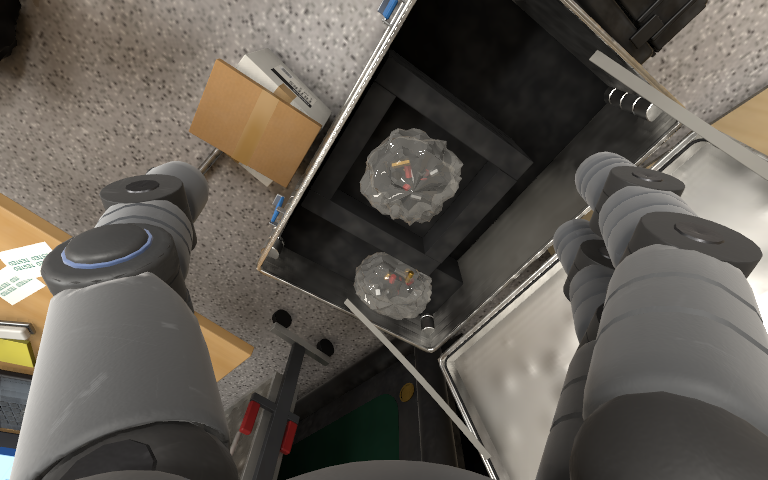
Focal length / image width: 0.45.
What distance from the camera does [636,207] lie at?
101mm

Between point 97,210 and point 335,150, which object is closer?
point 335,150

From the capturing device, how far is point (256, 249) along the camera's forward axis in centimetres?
148.0

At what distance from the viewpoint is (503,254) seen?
906 mm

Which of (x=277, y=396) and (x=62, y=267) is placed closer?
(x=62, y=267)

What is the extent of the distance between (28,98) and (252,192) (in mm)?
745

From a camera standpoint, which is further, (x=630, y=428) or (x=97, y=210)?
(x=97, y=210)

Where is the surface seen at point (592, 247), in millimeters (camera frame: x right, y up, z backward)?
(79, -3, -137)

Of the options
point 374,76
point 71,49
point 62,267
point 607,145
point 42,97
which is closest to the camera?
point 62,267

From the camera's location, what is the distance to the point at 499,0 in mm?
736

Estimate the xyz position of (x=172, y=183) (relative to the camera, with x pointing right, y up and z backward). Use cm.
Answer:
(-7.4, 2.0, -12.6)

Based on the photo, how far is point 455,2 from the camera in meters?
0.74

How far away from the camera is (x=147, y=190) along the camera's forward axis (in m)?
0.12

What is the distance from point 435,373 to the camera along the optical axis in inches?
54.58

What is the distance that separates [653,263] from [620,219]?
34 mm

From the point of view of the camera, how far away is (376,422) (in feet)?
4.92

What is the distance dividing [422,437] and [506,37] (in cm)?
118.7

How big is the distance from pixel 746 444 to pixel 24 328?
0.97 meters

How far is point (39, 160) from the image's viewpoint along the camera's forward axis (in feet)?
4.23

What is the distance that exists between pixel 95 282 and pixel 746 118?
1.47m

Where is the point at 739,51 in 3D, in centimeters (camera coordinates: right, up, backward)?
(105.0, 55.7, -106.6)

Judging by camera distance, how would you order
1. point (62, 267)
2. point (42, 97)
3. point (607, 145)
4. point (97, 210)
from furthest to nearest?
1. point (97, 210)
2. point (42, 97)
3. point (607, 145)
4. point (62, 267)

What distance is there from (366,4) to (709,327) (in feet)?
3.89
